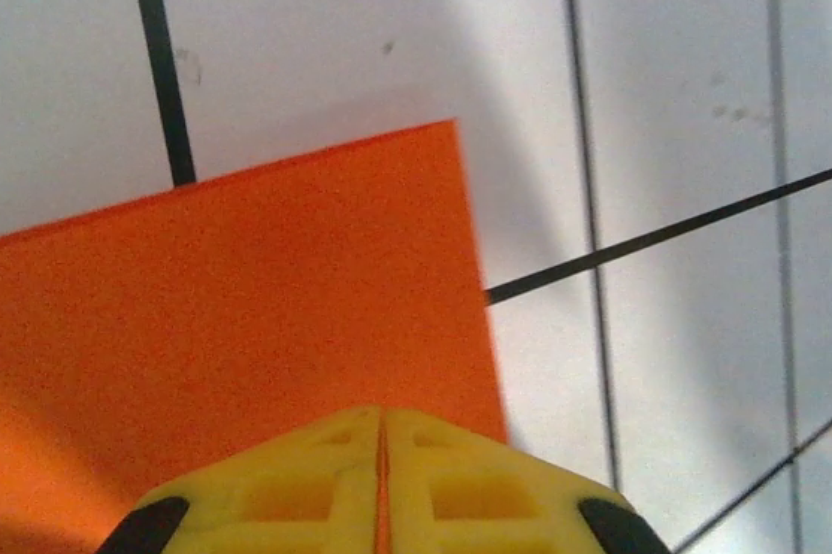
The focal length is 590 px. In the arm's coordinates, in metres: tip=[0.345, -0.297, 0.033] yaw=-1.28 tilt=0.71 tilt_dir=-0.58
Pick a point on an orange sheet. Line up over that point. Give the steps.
Orange sheet: at (87, 359)
Where the gripper would land: (329, 406)
Gap right in the picture ~ -0.040 m
Gap up in the picture ~ 0.014 m
Picture right, in the arm's axes = (cos(yaw), sin(yaw)) = (cos(-1.28), sin(-1.28)) = (0.287, -0.958)
Picture up, in the arm's axes = (-sin(yaw), cos(yaw)) = (0.958, 0.287)
Move = gap right * picture right + gap up * picture up = -0.040 * (0.287, -0.958) + 0.014 * (0.958, 0.287) = (0.002, 0.042) m
New position = tip + move = (0.345, -0.297) + (0.002, 0.042) = (0.347, -0.255) m
Length of the move = sqrt(0.002**2 + 0.042**2) = 0.042 m
Lined up before moving (within 0.02 m)? 0.042 >= 0.02, so no
